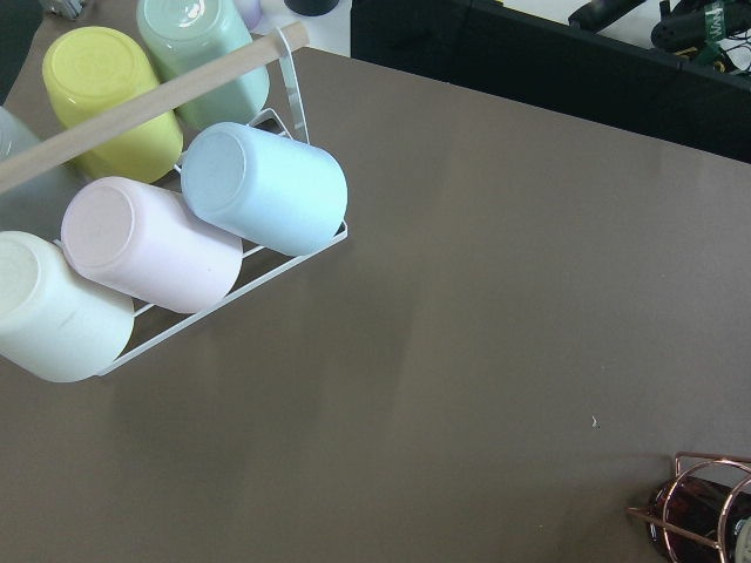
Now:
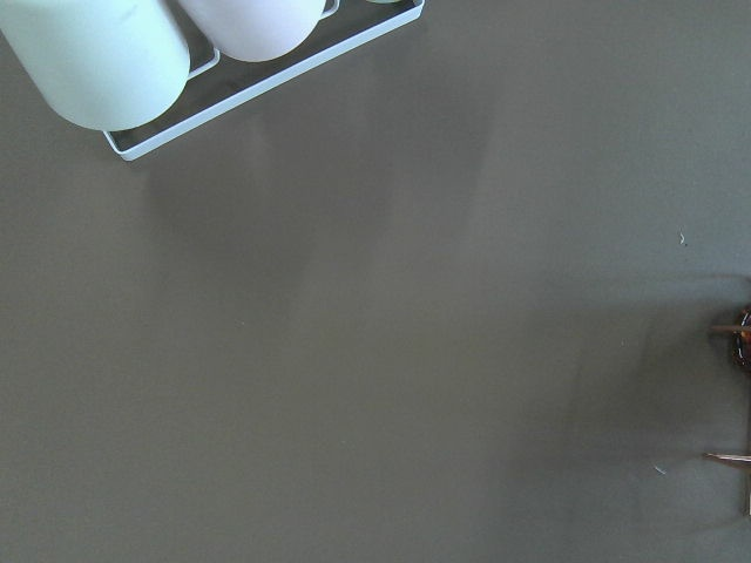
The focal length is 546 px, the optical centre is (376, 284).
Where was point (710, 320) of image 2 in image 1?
[627, 501]
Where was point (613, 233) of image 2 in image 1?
[527, 420]
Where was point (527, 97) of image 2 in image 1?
[443, 299]
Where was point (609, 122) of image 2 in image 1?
[519, 317]
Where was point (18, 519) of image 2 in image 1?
out of view
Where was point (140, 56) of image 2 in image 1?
[81, 340]
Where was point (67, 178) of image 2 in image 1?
[49, 393]
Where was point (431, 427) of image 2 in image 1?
out of view
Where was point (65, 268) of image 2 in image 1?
[42, 471]
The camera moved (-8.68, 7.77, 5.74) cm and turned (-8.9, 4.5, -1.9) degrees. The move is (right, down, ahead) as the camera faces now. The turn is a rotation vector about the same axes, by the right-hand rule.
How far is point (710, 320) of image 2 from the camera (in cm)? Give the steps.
Same point in image 1: (627, 501)
Lens distortion: small
With the camera's turn undone = (627, 501) rotated by (8.9, -4.5, 1.9) degrees = (561, 410)
Disparity in x = 561 - 710 = -149 px
Pixels from centre = 561 - 376 = 185 px
Depth = (focal length * move right - pixels from centre * move ahead) / disparity = (546 * (-8.68) - 185 * 5.74) / (-149) = (-4739.28 - 1061.9) / (-149) = -5801.18 / (-149) = 38.9 cm
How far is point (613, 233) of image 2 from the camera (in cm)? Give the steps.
Same point in image 1: (527, 420)
Lens distortion: small
With the camera's turn undone = (527, 420) rotated by (8.9, -4.5, 1.9) degrees = (475, 335)
Disparity in x = 475 - 613 = -138 px
Pixels from centre = 475 - 376 = 99 px
Depth = (focal length * move right - pixels from centre * move ahead) / disparity = (546 * (-8.68) - 99 * 5.74) / (-138) = (-4739.28 - 568.26) / (-138) = -5307.54 / (-138) = 38.5 cm
